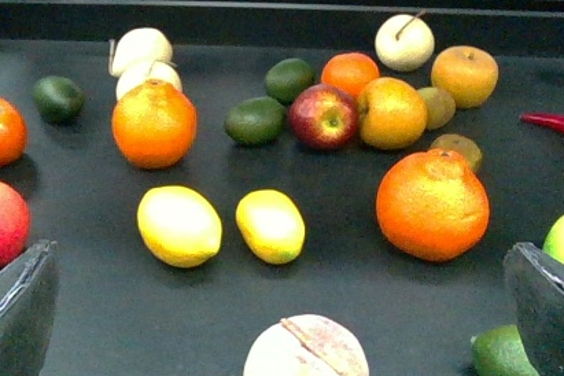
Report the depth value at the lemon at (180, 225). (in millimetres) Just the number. 497
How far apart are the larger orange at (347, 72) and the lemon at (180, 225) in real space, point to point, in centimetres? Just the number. 36.7
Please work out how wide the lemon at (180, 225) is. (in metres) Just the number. 0.077
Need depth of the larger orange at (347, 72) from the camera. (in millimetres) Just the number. 748
